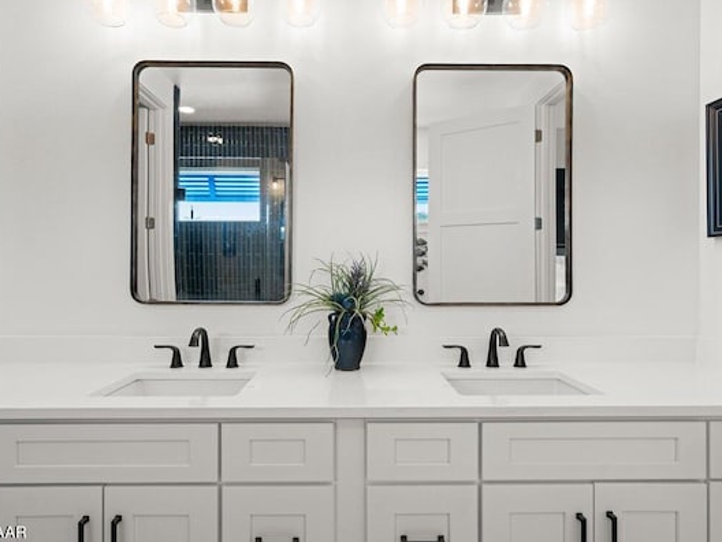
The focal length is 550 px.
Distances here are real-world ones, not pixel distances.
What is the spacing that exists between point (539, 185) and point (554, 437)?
3.03ft

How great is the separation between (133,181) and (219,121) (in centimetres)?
37

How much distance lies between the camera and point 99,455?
1333 millimetres

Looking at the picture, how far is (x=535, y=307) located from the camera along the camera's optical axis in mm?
1967

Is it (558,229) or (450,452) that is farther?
(558,229)

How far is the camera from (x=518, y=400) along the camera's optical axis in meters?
1.42

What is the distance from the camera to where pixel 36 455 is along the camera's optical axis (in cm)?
133

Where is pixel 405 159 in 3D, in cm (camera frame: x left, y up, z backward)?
(-16, 39, -195)

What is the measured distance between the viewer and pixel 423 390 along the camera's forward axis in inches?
60.2

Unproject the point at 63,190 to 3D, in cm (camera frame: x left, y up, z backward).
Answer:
(104, 28, -191)

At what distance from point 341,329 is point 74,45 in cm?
136

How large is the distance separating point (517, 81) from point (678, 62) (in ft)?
1.91

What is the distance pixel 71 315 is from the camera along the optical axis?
1.92 metres

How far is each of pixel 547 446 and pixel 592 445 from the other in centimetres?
11

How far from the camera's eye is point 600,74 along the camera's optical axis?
1.98m

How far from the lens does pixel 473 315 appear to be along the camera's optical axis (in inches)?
77.5

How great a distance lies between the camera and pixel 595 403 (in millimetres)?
1382

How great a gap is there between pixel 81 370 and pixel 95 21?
3.96 feet

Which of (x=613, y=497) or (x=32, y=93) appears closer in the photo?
(x=613, y=497)

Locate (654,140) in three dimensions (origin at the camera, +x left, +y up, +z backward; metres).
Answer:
(-1.04, 0.46, -1.97)

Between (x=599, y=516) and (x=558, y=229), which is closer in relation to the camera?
(x=599, y=516)
